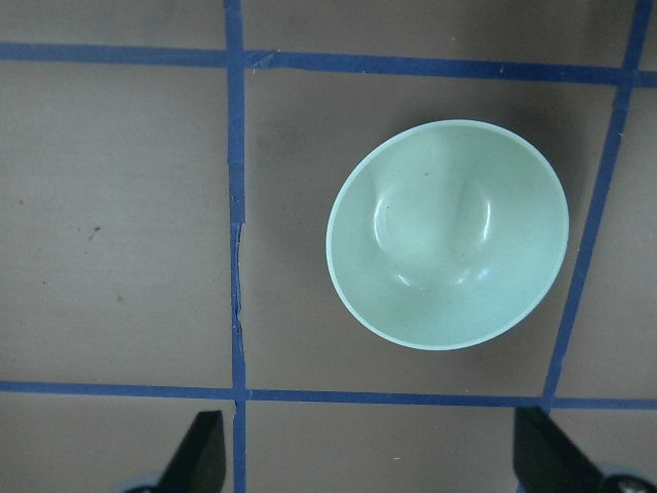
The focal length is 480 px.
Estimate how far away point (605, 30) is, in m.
0.279
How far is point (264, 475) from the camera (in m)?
0.394
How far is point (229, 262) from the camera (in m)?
0.327
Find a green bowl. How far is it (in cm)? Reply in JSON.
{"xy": [448, 231], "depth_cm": 31.5}
